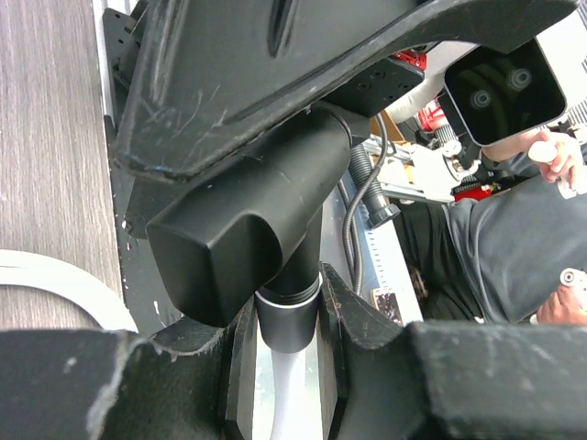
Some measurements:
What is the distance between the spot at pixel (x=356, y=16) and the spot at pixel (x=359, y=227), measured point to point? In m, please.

Around 0.624 metres.

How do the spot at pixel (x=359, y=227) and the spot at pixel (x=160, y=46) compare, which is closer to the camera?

Closer: the spot at pixel (x=160, y=46)

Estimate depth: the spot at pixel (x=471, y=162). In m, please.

About 0.930 metres.

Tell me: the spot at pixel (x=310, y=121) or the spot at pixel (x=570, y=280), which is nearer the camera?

Pretty sure it's the spot at pixel (x=310, y=121).

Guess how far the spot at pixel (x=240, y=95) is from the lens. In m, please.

Approximately 0.066 metres.

